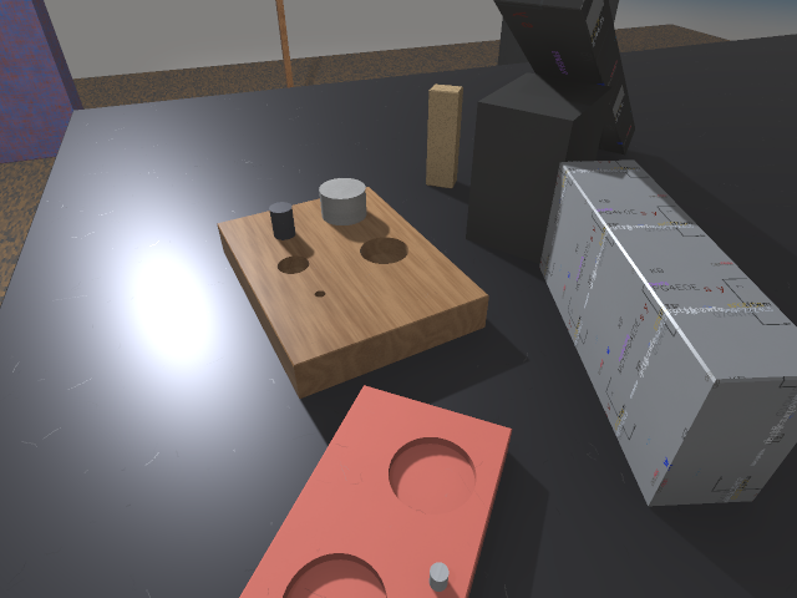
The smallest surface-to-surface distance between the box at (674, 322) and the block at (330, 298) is 4.3 cm.
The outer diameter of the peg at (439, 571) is 0.6 cm.
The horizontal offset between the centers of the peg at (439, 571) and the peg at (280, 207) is 21.2 cm.
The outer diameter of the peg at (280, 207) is 1.3 cm.
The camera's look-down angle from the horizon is 38°.
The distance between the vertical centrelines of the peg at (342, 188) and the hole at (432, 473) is 18.7 cm.
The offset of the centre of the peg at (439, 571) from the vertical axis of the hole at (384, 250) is 18.0 cm.
